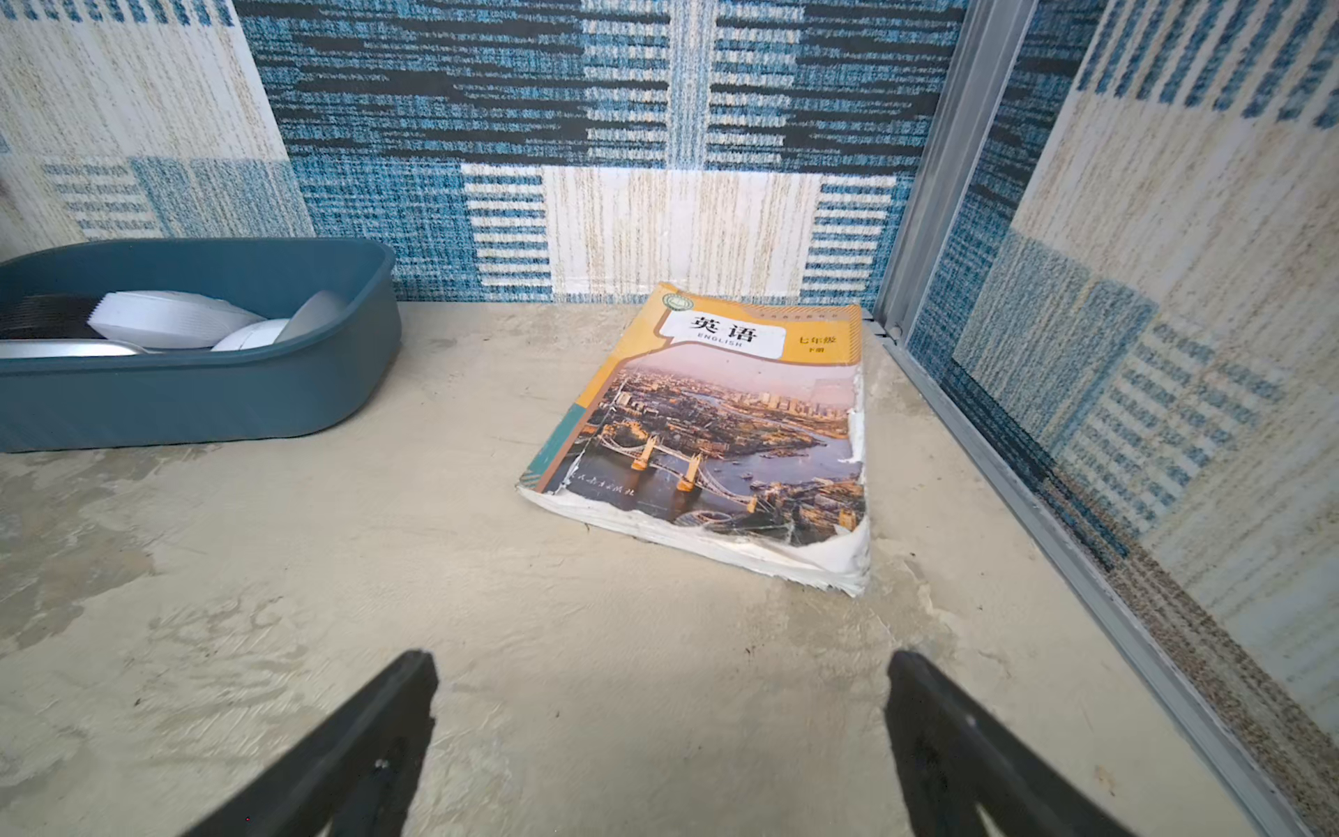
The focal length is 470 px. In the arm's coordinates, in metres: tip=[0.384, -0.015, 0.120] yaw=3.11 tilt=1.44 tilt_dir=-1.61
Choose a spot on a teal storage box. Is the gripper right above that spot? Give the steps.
Teal storage box: at (286, 388)
Spot straight below the gripper: below the picture
Error right in the picture: about -0.220 m
Error up in the picture: about 0.184 m
Picture right, in the arm's axes = (cos(yaw), sin(yaw)) = (cos(3.11), sin(3.11)) = (-1.000, 0.032)
Picture up, in the arm's axes = (-sin(yaw), cos(yaw)) = (-0.032, -1.000)
Move = error right * picture right + error up * picture up = -0.220 * (-1.000, 0.032) + 0.184 * (-0.032, -1.000) = (0.214, -0.191) m
New position = tip + move = (0.384, -0.015) + (0.214, -0.191) = (0.598, -0.206) m
Distance to move = sqrt(0.214^2 + (-0.191)^2) = 0.287 m
Lined up (within 0.02 m)? 0.287 >= 0.02, so no
